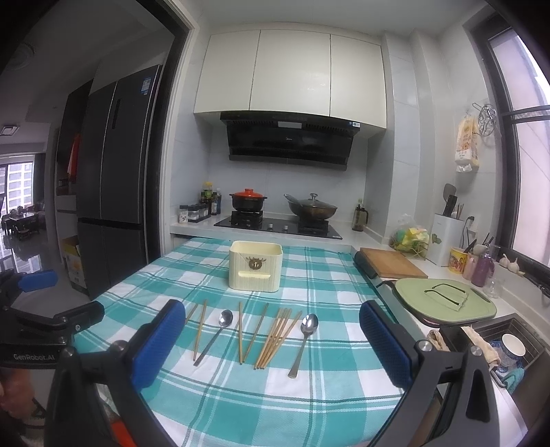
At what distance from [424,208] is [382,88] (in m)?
0.806

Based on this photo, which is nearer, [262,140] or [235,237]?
[235,237]

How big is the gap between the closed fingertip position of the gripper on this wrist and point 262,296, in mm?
490

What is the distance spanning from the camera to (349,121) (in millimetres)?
1059

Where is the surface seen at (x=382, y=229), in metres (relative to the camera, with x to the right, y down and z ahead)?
(0.650, -0.052, 1.110)

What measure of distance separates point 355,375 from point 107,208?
1.535 metres

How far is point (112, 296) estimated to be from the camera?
1.513 feet

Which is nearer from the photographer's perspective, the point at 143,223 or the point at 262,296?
the point at 262,296

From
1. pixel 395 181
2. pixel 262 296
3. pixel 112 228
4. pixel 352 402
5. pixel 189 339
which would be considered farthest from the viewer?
pixel 112 228

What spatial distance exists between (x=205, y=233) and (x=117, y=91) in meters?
1.231

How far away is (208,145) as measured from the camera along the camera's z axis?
1464 mm

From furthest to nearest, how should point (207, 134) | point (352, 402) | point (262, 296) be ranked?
point (207, 134), point (262, 296), point (352, 402)

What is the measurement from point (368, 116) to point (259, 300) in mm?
1194

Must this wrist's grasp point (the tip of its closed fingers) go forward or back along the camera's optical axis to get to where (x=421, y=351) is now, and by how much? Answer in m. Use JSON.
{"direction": "back", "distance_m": 0.068}

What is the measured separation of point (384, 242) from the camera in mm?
1088

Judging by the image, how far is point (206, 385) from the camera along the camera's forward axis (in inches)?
10.84

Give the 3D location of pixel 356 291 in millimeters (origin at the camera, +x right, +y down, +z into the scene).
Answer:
(286, 179, 654)

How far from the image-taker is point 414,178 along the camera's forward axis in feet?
3.205

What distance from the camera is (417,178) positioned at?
3.193ft

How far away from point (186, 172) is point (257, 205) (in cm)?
50.7

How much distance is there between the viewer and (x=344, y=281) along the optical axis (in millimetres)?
727

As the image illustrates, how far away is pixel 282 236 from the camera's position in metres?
1.078

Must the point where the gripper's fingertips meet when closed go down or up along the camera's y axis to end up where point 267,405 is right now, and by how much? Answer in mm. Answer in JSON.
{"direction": "down", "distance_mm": 222}

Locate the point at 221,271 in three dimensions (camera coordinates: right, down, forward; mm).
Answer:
(-176, 119, 732)

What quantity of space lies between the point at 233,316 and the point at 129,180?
106.3 centimetres

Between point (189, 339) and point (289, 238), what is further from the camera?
point (289, 238)

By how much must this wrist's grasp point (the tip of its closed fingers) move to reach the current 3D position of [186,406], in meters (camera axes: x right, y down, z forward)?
(-0.129, 0.220, 0.097)
